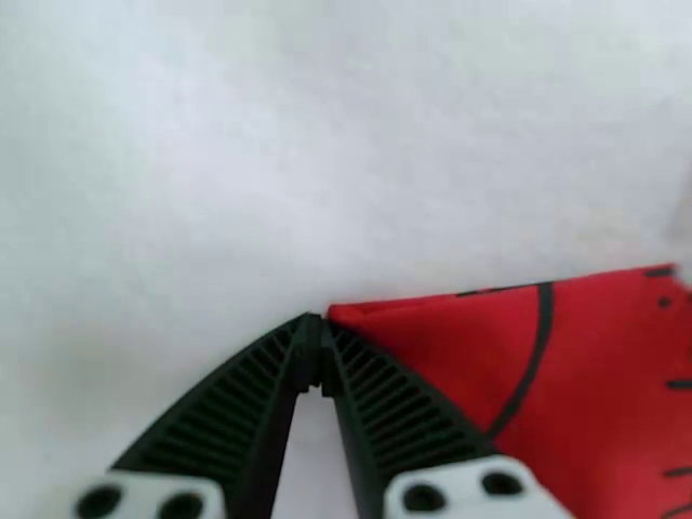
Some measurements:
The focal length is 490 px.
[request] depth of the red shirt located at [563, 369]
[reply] ~0.150 metres
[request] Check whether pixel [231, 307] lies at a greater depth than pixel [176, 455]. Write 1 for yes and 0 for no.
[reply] 1
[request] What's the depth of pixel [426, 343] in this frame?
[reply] ~0.148 metres
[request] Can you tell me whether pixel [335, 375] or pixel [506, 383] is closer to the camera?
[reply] pixel [335, 375]
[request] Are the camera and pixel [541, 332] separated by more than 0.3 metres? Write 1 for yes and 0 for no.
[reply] 0
